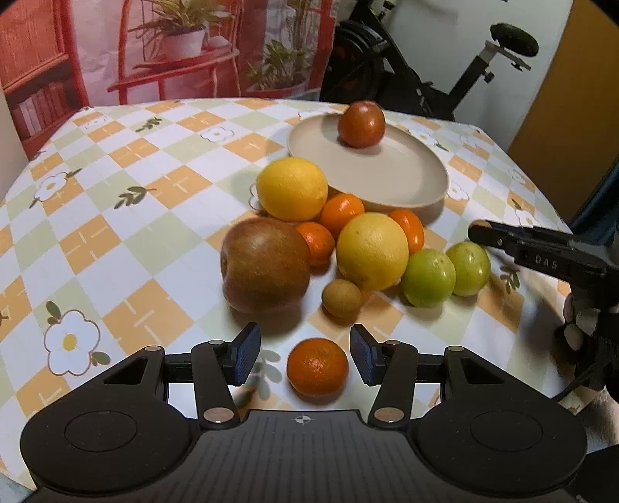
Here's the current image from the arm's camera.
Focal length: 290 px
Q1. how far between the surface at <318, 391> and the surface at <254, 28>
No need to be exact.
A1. Approximately 106 cm.

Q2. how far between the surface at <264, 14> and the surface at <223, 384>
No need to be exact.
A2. Approximately 110 cm.

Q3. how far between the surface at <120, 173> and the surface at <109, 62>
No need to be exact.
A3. Approximately 54 cm.

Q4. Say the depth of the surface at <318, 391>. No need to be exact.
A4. Looks like 16 cm.

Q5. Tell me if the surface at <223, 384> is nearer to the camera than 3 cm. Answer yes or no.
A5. no

